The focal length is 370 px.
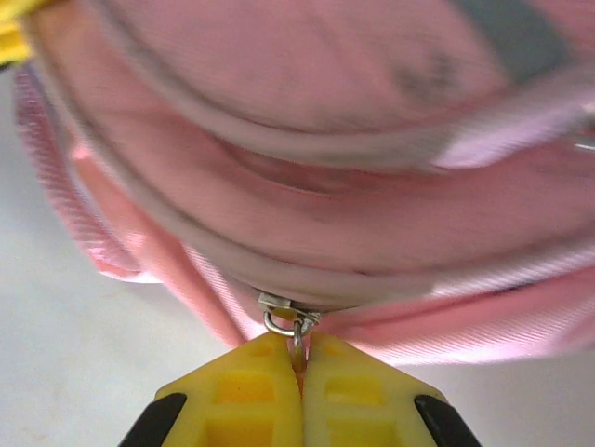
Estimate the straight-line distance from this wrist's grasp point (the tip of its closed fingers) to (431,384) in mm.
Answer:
108

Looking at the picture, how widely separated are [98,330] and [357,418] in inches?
9.10

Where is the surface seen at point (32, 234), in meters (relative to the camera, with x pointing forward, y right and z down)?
(0.264, -0.193, 0.008)

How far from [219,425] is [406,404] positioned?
3.1 centimetres

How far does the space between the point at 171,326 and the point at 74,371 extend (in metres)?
0.086

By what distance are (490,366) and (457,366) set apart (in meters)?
0.014

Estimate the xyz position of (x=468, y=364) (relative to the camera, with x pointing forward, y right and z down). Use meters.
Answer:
(0.166, 0.079, 0.065)

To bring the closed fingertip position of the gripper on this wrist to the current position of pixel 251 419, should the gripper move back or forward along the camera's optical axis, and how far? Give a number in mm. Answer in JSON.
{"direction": "back", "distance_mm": 35}

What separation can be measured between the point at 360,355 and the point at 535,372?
126 mm

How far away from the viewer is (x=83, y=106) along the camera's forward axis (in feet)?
0.384

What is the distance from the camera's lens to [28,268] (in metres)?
0.264

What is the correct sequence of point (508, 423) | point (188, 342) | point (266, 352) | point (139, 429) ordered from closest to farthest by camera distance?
1. point (139, 429)
2. point (266, 352)
3. point (508, 423)
4. point (188, 342)

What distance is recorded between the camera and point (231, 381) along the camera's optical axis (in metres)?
0.071

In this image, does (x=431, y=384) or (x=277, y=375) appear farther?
(x=431, y=384)

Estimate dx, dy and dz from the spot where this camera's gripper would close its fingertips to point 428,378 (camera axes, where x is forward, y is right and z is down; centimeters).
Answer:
(7.8, 6.1, 4.0)

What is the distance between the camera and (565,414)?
0.154 metres

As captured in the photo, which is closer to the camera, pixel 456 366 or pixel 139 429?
pixel 139 429

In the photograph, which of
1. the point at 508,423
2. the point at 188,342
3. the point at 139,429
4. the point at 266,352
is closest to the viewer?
the point at 139,429

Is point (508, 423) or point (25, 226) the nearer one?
point (508, 423)

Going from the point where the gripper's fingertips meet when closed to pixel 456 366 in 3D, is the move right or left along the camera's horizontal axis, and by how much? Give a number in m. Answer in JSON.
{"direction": "right", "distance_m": 0.073}

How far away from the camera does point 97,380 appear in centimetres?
23.7

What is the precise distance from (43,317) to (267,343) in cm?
24.6

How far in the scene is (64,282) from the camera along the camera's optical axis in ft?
0.824

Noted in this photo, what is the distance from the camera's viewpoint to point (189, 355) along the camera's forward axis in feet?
0.705

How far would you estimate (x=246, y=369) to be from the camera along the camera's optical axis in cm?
7.3

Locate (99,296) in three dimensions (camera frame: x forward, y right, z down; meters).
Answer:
(0.240, -0.129, 0.048)

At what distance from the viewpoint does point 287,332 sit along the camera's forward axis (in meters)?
0.087
